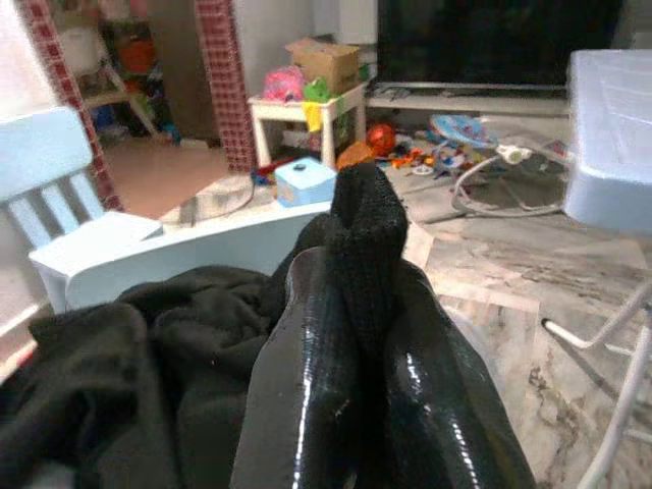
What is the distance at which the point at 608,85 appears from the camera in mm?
603

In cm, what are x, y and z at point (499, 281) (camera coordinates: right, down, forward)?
(57.0, 12.1, 141.6)

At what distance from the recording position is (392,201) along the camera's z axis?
0.07 m

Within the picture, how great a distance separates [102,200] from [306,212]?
4.011 feet

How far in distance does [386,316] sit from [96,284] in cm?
50.6

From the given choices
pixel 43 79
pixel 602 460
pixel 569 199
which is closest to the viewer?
pixel 569 199

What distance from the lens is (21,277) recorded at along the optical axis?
4.198 feet

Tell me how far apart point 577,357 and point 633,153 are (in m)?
0.95

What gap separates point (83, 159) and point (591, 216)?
141.4cm

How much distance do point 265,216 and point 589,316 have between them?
3.797 ft

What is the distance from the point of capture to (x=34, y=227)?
122.8 centimetres

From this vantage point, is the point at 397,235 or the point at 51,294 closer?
the point at 397,235

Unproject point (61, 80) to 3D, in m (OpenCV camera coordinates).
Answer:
(-0.837, -0.512, 1.281)

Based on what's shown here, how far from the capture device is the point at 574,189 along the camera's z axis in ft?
1.19

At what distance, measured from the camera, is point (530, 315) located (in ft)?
4.18

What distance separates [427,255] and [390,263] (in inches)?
61.15

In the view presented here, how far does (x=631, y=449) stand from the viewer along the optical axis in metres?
0.92

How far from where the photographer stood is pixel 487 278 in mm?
1436

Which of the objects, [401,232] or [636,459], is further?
[636,459]

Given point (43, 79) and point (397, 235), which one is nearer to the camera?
point (397, 235)

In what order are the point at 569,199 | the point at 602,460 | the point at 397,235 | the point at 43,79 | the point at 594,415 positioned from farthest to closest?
the point at 43,79 > the point at 594,415 > the point at 602,460 > the point at 569,199 > the point at 397,235

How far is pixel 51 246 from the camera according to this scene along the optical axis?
4.131 ft

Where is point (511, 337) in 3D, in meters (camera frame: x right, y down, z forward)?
(0.519, 0.265, 1.201)
